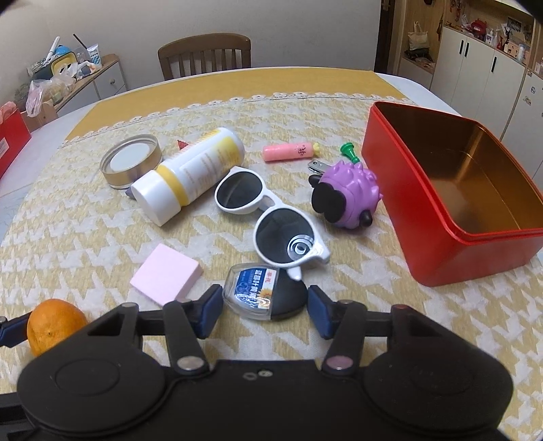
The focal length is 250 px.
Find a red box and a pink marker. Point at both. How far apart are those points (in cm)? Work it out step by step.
Red box: at (425, 156), depth ≈ 26.4 cm
Pink marker: at (298, 150), depth ≈ 25.1 cm
Offset in the image plane ≈ 16.7 cm
Depth offset = 26.4 - 25.1 = 1.3 cm
Distance = √(offset in the image plane² + depth offset²) = √(16.7² + 1.3²) = 16.8 cm
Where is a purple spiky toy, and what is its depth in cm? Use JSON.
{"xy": [348, 196], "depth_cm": 17.4}
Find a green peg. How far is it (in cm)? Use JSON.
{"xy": [348, 149], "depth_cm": 25.6}
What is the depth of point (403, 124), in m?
0.243
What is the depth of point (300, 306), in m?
0.143
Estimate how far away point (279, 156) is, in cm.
25.3
